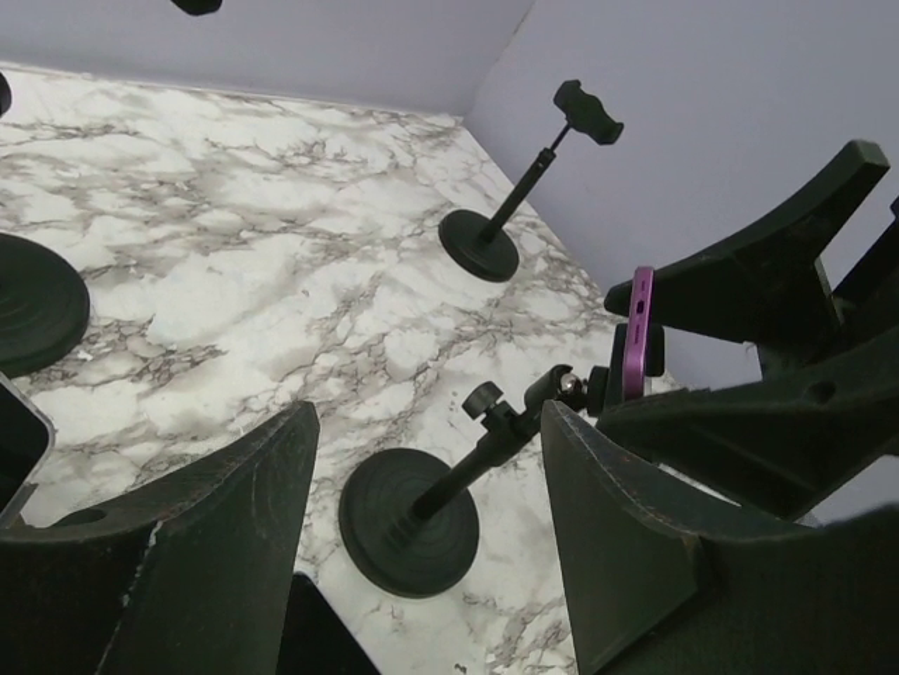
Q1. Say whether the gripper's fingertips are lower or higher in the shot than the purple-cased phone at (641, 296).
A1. Lower.

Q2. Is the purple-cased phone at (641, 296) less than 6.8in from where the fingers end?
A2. Yes.

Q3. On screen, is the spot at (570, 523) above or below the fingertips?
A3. Below.

